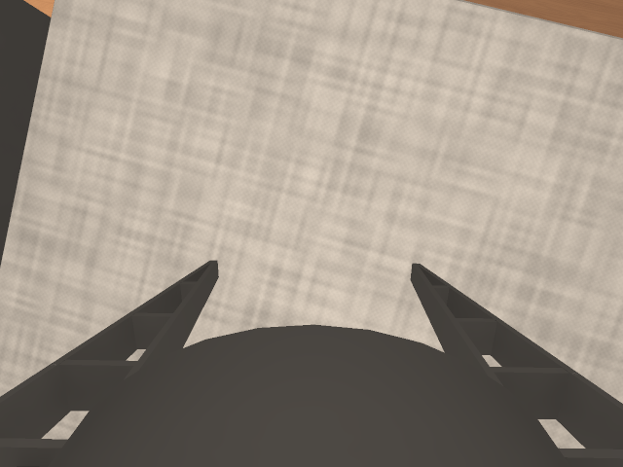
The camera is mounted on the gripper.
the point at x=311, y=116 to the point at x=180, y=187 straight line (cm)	8.3
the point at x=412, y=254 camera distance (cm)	20.7
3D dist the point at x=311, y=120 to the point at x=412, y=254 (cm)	9.0
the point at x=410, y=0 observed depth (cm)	19.8
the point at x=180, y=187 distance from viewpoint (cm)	21.6
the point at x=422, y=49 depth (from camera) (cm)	19.9
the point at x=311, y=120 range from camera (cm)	20.7
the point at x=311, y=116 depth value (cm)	20.7
